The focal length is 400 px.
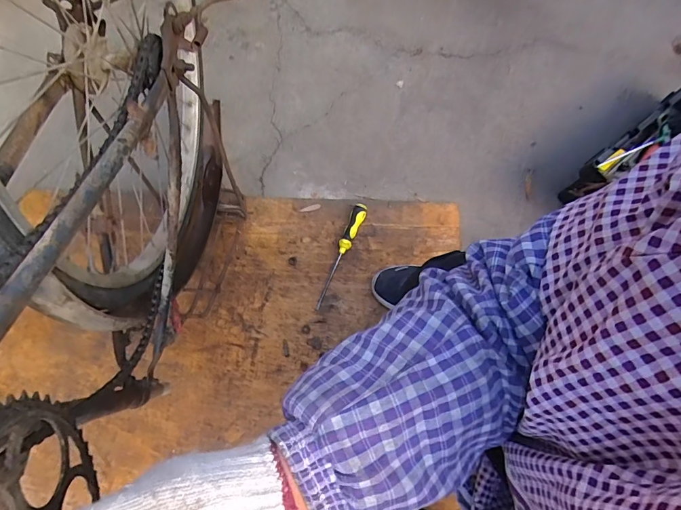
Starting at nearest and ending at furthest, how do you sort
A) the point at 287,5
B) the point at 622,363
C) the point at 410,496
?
the point at 622,363 < the point at 410,496 < the point at 287,5

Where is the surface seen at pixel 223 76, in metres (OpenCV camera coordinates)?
(-0.289, -0.440, 0.985)

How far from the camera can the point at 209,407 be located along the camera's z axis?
792 millimetres

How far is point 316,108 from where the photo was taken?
0.980 m

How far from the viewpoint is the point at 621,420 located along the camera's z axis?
18.7 centimetres

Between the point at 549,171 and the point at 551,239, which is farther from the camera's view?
the point at 549,171

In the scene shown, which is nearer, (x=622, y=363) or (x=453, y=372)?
(x=622, y=363)

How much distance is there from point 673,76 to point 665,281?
4.217 feet

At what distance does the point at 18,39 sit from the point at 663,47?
1728 mm

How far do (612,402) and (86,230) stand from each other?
0.596m

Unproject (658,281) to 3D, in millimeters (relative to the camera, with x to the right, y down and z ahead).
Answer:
(126, 10, 158)

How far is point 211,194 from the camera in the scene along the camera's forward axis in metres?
0.854

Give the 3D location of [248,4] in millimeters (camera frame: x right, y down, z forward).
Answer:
(-240, -654, 1040)

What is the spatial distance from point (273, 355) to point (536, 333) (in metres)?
0.646

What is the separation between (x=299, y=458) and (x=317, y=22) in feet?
3.580

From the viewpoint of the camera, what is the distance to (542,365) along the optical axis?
21.1 cm

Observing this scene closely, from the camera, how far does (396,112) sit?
3.260ft

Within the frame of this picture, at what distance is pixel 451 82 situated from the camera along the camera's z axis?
1.031m

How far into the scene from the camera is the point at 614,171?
3.153ft

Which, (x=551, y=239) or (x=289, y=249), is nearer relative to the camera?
(x=551, y=239)

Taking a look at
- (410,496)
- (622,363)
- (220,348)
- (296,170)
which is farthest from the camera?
(296,170)

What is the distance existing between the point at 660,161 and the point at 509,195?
2.490 ft

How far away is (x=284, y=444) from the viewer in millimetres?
236
